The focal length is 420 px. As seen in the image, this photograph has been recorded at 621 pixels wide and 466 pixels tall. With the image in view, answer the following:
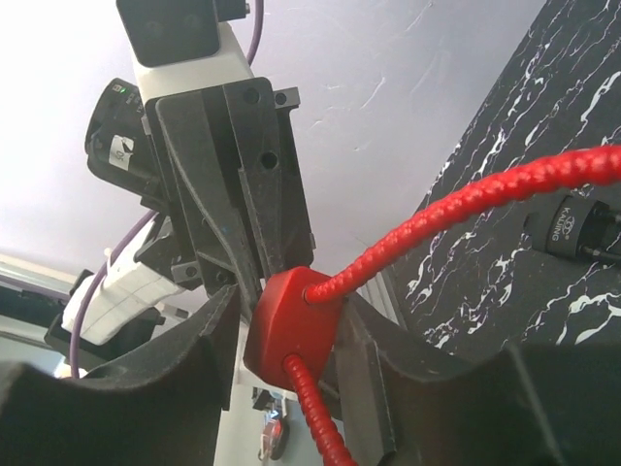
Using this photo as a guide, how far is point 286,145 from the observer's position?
22.3 centimetres

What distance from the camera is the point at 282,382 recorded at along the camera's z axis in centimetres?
11.9

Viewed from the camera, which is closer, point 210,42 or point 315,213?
point 210,42

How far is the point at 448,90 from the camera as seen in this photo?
683 mm

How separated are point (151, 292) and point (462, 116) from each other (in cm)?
55.4

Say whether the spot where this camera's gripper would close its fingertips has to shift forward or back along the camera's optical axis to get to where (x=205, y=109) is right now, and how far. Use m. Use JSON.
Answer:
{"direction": "forward", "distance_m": 0.042}

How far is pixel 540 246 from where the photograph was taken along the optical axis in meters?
0.40

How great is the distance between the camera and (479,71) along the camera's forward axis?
67.0 centimetres

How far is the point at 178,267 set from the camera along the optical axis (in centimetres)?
22.1

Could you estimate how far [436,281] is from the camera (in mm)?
589

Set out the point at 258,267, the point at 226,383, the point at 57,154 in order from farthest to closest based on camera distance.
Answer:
the point at 57,154 > the point at 258,267 > the point at 226,383

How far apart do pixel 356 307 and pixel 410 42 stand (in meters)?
0.63

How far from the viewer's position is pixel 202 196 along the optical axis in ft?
0.59

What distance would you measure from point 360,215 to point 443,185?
17.6cm

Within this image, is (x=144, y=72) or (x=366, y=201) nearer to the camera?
(x=144, y=72)

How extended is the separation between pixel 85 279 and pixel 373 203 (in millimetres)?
497

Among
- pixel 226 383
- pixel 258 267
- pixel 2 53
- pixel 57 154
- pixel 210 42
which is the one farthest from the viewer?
pixel 57 154

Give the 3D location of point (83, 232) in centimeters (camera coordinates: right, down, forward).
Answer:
(-42.3, -0.1, 76.4)

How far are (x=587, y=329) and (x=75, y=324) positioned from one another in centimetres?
47.3

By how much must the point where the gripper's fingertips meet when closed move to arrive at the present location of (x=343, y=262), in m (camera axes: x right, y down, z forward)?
(0.072, 0.038, 0.687)

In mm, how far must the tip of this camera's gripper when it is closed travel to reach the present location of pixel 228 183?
64

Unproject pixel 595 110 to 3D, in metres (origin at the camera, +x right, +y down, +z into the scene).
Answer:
(0.285, -0.123, 0.432)

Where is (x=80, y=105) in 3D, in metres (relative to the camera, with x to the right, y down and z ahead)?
(-0.366, -0.202, 0.649)

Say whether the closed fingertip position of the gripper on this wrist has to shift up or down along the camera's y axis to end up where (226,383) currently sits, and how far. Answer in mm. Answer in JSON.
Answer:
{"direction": "down", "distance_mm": 19}

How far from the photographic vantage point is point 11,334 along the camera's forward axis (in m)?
2.79
